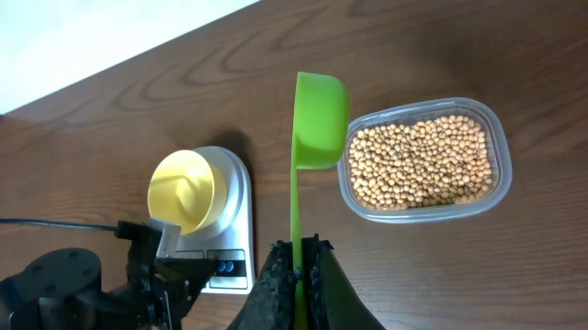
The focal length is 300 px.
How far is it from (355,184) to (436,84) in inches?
6.86

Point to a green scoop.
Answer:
(320, 104)

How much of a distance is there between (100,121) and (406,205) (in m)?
0.664

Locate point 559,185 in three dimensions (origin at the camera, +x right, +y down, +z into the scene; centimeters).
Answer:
(27.7, 2.3, 30.4)

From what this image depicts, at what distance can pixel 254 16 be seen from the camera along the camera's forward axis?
529 mm

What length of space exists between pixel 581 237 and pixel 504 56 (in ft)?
0.692

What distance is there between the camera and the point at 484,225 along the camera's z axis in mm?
324

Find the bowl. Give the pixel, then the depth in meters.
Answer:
(182, 192), 0.456 meters

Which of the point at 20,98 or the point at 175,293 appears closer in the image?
the point at 175,293

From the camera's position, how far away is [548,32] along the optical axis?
33.5 centimetres

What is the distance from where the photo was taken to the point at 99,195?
0.611 m

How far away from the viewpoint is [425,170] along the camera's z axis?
31.3cm

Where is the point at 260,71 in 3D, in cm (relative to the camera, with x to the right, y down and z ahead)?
(-5.1, -15.3, 49.7)

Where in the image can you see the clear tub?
(478, 210)

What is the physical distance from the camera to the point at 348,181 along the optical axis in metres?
0.329

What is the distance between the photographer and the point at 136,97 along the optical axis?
2.042 ft

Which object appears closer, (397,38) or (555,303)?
(555,303)

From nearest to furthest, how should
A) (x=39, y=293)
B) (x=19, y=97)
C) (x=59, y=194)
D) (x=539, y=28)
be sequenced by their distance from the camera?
(x=39, y=293)
(x=539, y=28)
(x=59, y=194)
(x=19, y=97)

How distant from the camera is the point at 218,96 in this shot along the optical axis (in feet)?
1.726

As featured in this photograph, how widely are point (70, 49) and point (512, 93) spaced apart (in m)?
0.790
